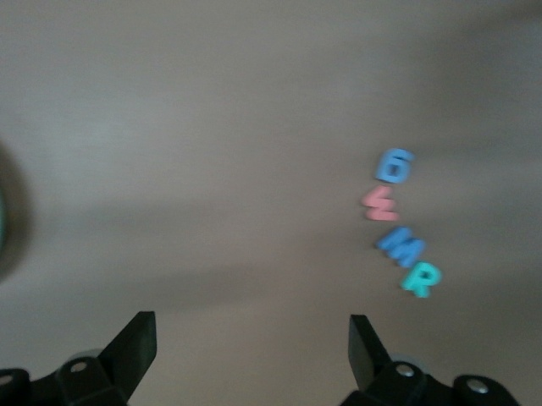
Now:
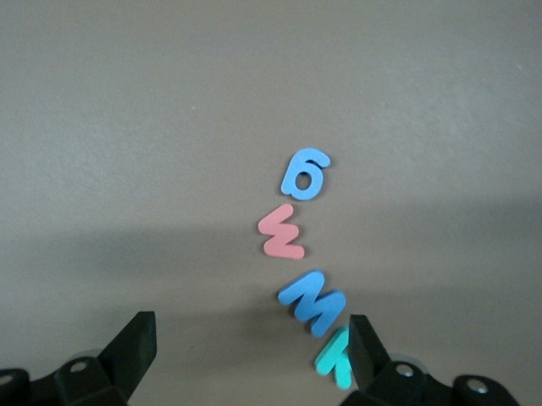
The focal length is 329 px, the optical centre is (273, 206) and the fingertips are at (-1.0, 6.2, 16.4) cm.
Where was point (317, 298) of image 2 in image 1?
[405, 244]
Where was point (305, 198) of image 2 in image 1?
[396, 181]
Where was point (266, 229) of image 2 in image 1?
[367, 203]
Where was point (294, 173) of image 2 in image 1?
[387, 165]
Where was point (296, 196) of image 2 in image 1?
[390, 180]
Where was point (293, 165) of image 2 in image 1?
[385, 160]
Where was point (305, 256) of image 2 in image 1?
[398, 218]
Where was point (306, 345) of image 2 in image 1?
[394, 273]
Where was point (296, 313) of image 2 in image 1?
[388, 254]
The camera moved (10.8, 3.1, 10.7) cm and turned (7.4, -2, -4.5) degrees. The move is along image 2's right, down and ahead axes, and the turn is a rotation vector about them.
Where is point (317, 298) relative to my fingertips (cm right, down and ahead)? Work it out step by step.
In image 1: (405, 244)
Lens distortion: small
With the camera's turn undone = (405, 244) rotated by (-7.4, 2, 4.5) degrees = (417, 300)
Shift in x = 417 − 317 = 100 px
Pixels from centre = 417 − 273 = 144 px
Depth = (focal length × move right − pixels from centre × move ahead) / shift = (329 × 10.8 − 144 × 10.7) / 100 = (3553.2 − 1540.8) / 100 = 2012.4 / 100 = 20.1 cm
Right of the camera = (x − centre x) × depth / focal length = (317 − 273) × 20.1 / 329 = 2.7 cm
Down from the camera = (y − centre y) × depth / focal length = (298 − 206) × 20.1 / 329 = 5.6 cm
From the fingertips = (right, down, depth) − fingertips = (2.7, 5.6, 20.1) − (-1.0, 6.2, 16.4) = (3.7, -0.6, 3.7) cm
Between the fingers? no
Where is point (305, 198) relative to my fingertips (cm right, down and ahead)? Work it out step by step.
In image 1: (396, 181)
Lens distortion: small
With the camera's turn undone = (396, 181) rotated by (-7.4, 2, 4.5) degrees = (409, 234)
Shift in x = 409 − 305 = 104 px
Pixels from centre = 409 − 273 = 136 px
Depth = (focal length × move right − pixels from centre × move ahead) / shift = (329 × 10.8 − 136 × 10.7) / 104 = (3553.2 − 1455.2) / 104 = 2098 / 104 = 20.2 cm
Right of the camera = (x − centre x) × depth / focal length = (305 − 273) × 20.2 / 329 = 2.0 cm
Down from the camera = (y − centre y) × depth / focal length = (198 − 206) × 20.2 / 329 = -0.5 cm
From the fingertips = (right, down, depth) − fingertips = (2.0, -0.5, 20.2) − (-1.0, 6.2, 16.4) = (3.0, -6.7, 3.8) cm
Between the fingers? no
